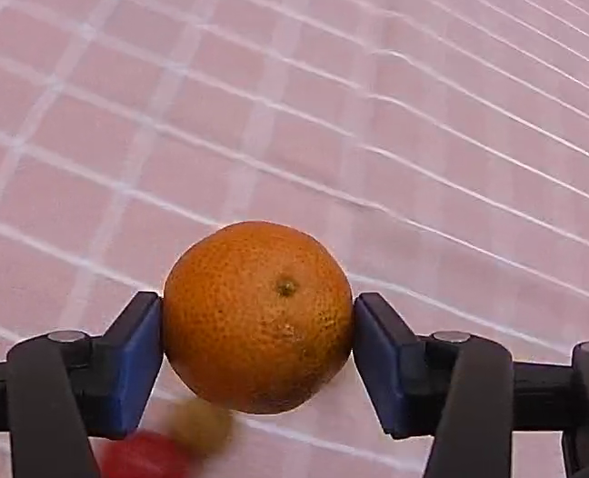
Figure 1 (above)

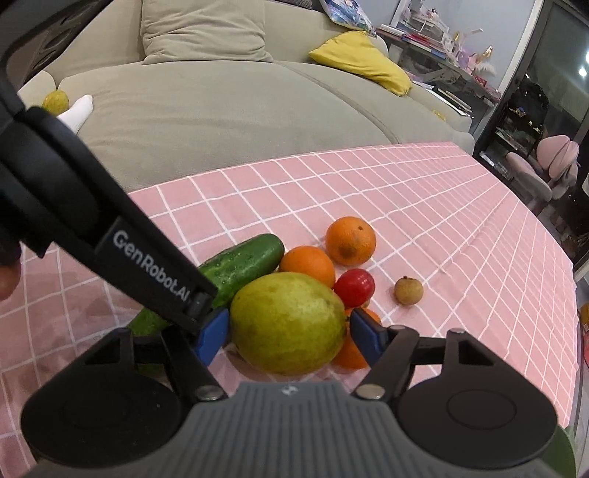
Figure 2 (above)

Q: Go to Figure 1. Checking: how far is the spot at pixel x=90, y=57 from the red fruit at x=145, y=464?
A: About 19.0 centimetres.
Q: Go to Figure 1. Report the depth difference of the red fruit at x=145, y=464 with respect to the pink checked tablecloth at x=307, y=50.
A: About -15.8 centimetres.
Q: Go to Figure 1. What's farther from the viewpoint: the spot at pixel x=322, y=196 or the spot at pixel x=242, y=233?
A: The spot at pixel x=322, y=196.
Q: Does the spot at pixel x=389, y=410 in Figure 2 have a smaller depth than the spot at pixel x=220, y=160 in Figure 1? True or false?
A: True.
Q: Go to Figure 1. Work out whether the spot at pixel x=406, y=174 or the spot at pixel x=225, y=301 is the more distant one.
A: The spot at pixel x=406, y=174.
